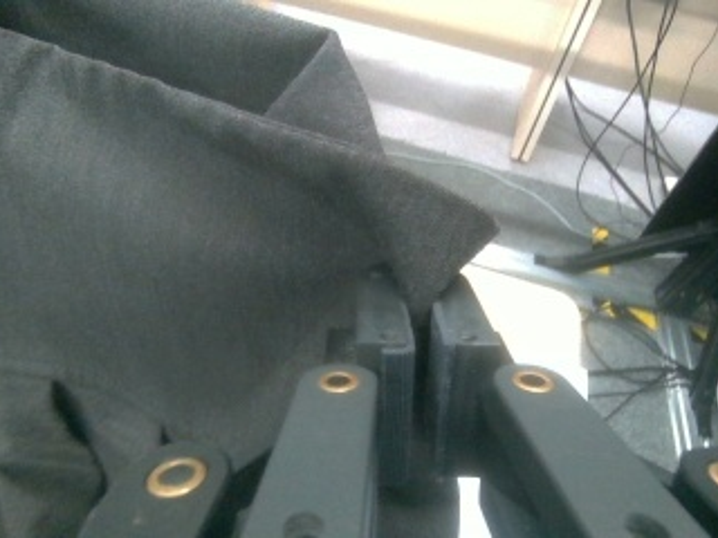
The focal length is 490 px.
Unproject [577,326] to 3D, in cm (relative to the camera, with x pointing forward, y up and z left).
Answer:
(47.2, -5.6, -21.3)

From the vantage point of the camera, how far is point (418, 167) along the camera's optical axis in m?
1.67

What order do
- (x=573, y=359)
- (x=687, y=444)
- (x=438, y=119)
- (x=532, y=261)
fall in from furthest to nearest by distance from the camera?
(x=438, y=119)
(x=532, y=261)
(x=687, y=444)
(x=573, y=359)

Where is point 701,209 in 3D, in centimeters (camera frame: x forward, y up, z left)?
(117.5, 14.6, -83.8)

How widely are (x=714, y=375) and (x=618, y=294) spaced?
1.036 ft

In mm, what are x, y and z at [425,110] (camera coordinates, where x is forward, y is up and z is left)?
(1886, 613, -257)

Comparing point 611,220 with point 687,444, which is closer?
point 687,444

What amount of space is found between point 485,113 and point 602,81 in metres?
0.53

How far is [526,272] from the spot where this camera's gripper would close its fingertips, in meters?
1.38

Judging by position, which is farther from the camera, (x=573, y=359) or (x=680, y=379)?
(x=680, y=379)

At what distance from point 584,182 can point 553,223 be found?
275 mm

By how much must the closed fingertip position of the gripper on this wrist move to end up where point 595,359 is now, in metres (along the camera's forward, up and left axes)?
(1.138, -0.229, -0.602)

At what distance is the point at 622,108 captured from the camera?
6.588ft

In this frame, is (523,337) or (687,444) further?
(687,444)

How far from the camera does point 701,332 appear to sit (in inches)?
52.73

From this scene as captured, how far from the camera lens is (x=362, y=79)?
198.1 cm

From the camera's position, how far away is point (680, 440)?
1.14 metres

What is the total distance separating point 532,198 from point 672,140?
0.78m

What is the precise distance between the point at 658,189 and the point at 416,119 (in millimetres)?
914

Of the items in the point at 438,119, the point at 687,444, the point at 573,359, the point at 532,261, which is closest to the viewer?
the point at 573,359

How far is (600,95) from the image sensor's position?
2.06m

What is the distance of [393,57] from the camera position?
2119mm

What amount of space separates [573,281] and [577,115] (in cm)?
92.3

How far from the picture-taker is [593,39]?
1383 millimetres

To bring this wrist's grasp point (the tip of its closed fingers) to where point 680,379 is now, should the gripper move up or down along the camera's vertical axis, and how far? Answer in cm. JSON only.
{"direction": "down", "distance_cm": 27.9}

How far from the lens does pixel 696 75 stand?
1.34 metres
